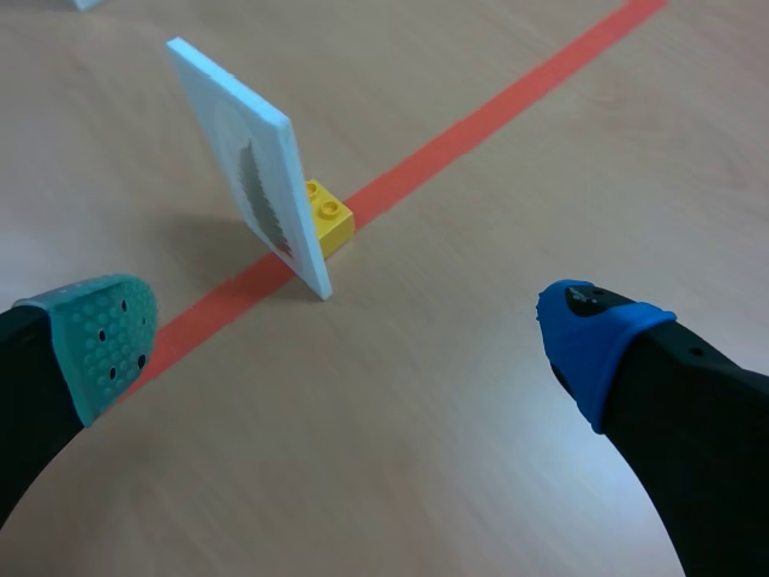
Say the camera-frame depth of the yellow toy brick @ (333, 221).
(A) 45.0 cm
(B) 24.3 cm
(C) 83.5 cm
(B) 24.3 cm

